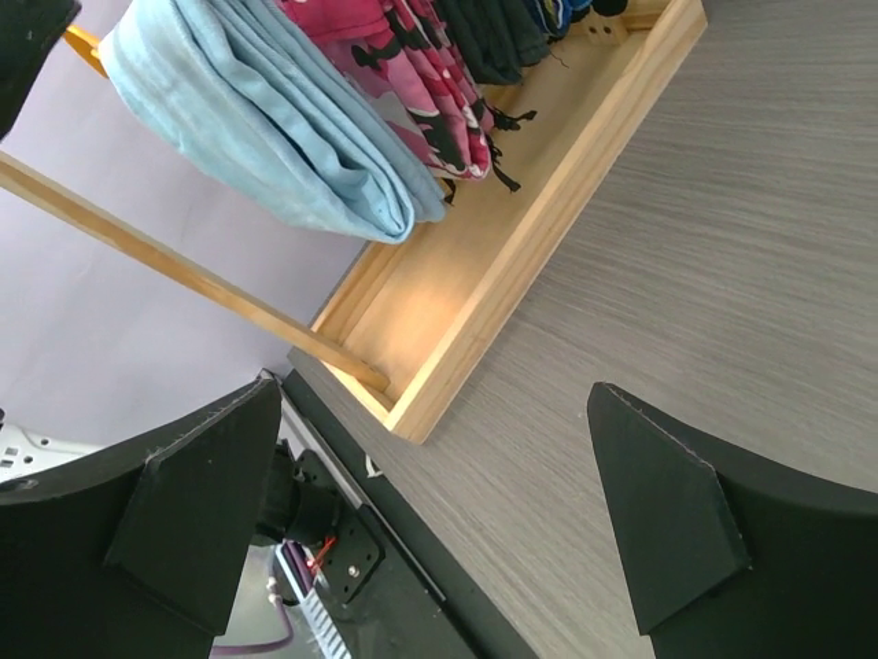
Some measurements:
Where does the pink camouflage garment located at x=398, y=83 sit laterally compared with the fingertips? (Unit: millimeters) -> 33 millimeters to the left
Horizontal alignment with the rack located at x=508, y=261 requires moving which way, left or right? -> right
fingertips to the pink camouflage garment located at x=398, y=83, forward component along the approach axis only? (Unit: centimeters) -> 34 centimeters
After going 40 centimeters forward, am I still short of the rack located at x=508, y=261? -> no
